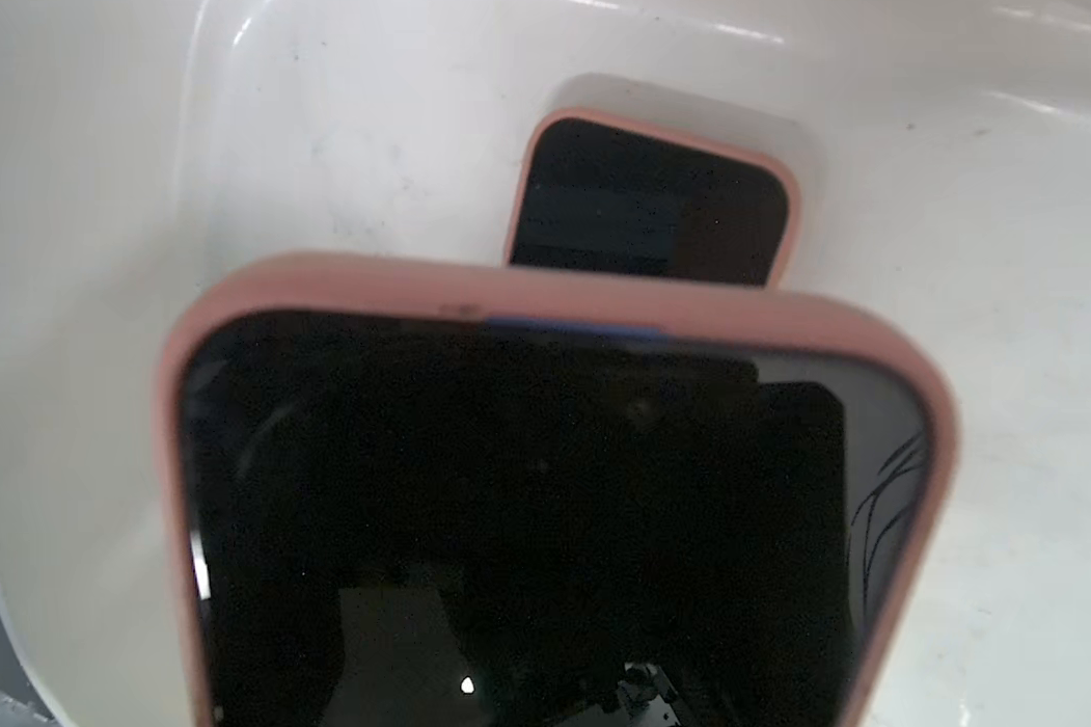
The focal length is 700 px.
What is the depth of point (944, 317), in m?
0.169
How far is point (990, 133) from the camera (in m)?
0.155
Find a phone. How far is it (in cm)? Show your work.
Location: (641, 198)
Edge pixels: (521, 185), (795, 208)
Apparent size = sqrt((795 - 521)^2 + (208 - 185)^2) = 275 px
Physical size: about 7.2 cm
Depth = focal length * physical size / apparent size = 700 * 7.2 / 275 = 18.3 cm
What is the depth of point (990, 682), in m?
0.185
